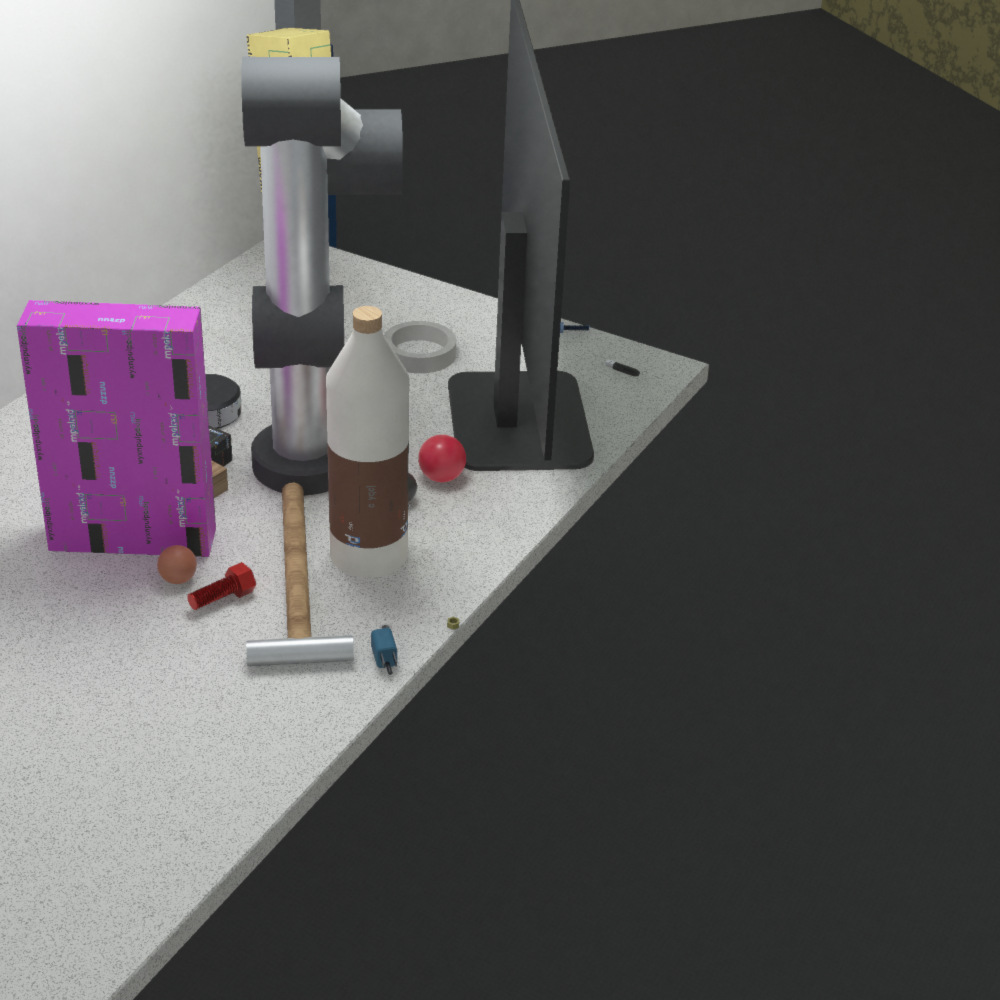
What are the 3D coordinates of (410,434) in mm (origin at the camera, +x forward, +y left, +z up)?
(2170, 112, 82)

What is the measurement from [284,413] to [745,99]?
3.494 meters

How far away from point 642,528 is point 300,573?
5.194 feet

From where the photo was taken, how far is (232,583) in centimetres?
188.0

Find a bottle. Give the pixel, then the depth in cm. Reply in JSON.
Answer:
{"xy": [368, 451], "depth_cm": 183.5}

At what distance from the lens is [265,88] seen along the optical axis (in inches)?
71.04

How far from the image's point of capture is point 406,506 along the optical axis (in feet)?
6.289

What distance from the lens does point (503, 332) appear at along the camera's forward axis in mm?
2093

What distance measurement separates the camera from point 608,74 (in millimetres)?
5306

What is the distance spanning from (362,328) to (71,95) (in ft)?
1.953

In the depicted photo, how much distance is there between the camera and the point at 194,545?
1940 millimetres

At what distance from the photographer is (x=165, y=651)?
1816mm

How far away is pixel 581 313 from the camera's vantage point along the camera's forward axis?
4.085 metres

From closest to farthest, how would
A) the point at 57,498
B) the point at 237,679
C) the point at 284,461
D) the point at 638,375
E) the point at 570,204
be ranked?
the point at 237,679 → the point at 57,498 → the point at 284,461 → the point at 638,375 → the point at 570,204

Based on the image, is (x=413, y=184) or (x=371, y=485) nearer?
(x=371, y=485)

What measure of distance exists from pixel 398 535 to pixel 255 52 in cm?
66.7

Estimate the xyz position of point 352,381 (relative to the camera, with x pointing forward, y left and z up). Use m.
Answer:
(1.797, 0.153, 0.123)

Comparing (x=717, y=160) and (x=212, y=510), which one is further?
(x=717, y=160)
